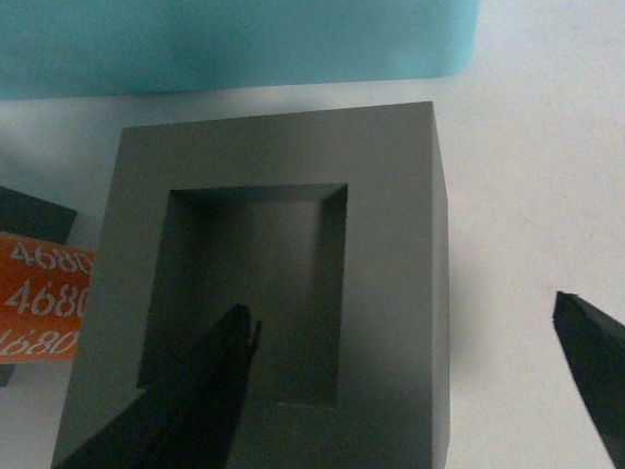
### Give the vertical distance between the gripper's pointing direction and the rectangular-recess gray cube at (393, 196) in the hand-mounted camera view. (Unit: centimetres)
Up by 2.3 centimeters.

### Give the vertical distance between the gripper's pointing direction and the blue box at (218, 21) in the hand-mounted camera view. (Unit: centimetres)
Up by 5.0 centimeters.

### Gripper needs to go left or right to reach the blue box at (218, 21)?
Left.

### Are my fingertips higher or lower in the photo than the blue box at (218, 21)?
Lower.

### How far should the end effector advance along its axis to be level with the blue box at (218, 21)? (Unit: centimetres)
~10.4 centimeters.

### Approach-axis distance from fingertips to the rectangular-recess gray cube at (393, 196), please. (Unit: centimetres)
~1.3 centimeters.

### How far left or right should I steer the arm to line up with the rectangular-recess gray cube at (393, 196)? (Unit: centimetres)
Right by 0.2 centimeters.

